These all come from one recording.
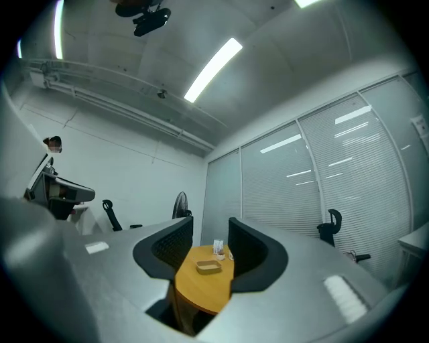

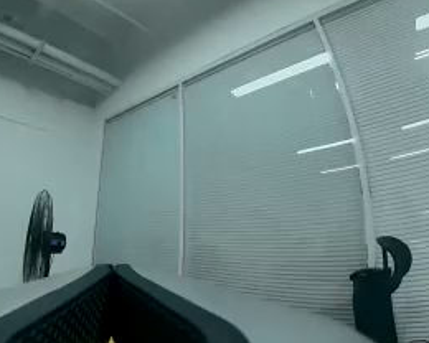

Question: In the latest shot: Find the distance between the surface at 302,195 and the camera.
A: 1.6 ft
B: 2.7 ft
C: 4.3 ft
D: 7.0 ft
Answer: C

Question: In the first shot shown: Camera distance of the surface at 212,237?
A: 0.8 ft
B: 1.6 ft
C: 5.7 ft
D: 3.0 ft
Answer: C

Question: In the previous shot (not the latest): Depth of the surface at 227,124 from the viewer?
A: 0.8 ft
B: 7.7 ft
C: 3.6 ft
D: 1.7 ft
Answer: B

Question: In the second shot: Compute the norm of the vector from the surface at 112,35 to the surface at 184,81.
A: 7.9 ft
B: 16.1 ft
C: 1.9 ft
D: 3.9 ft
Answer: D

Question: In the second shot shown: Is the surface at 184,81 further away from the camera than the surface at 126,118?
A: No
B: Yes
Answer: A

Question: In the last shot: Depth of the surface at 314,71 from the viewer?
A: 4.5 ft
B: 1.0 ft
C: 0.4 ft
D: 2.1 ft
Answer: A

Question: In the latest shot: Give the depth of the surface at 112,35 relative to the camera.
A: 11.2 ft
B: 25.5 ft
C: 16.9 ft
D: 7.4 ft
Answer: D

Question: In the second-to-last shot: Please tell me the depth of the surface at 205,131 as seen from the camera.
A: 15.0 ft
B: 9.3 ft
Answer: B

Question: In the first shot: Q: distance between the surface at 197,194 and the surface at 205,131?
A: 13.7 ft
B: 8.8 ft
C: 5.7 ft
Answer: C

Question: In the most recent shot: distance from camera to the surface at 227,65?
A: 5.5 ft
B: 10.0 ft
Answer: A

